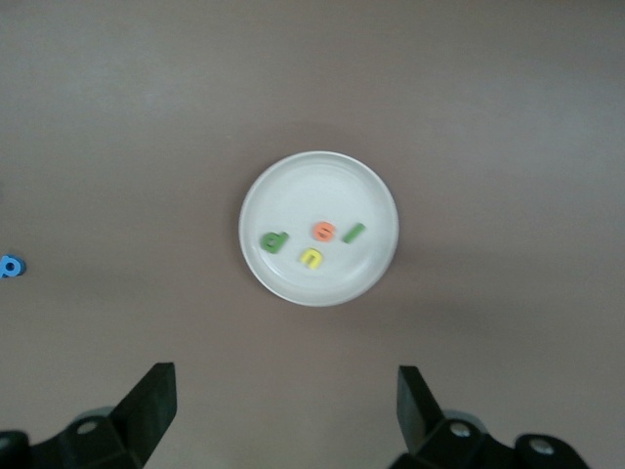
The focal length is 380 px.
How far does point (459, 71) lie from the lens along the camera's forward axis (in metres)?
0.47

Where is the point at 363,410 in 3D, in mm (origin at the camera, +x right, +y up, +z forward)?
(72, -260, 559)

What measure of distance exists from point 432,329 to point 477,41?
382 millimetres

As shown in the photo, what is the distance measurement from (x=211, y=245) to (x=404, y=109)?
0.30 meters

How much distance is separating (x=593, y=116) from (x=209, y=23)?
498 millimetres

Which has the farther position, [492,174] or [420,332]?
[420,332]

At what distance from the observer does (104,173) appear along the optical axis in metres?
0.47

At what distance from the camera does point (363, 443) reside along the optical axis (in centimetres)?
57.1

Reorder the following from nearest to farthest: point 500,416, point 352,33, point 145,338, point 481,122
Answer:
point 352,33 < point 481,122 < point 145,338 < point 500,416

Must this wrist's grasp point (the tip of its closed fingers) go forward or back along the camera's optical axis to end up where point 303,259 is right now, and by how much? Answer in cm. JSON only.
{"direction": "forward", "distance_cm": 33.5}

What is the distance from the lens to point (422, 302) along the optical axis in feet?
1.74

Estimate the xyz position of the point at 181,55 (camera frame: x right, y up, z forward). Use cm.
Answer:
(-15.8, 21.3, 44.2)

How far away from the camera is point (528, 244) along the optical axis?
1.710ft

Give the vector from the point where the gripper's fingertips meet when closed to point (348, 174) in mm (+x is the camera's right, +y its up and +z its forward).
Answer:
(52, 137, 312)

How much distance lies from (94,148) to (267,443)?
0.47 m

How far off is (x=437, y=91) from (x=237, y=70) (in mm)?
247

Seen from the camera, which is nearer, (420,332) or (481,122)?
(481,122)

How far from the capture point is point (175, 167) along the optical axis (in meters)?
0.47

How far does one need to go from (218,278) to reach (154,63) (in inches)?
10.84

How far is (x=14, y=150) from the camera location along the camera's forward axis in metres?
0.45

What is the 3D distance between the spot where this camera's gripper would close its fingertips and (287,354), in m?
0.39

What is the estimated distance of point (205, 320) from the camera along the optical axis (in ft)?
1.69

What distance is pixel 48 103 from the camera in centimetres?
44.4

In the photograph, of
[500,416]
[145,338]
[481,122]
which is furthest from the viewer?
[500,416]

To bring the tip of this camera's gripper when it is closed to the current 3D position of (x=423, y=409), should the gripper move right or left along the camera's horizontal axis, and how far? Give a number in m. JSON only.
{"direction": "right", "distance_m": 0.044}

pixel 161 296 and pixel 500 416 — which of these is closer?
pixel 161 296

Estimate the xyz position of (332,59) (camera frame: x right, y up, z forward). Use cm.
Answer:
(2.1, 21.4, 45.4)
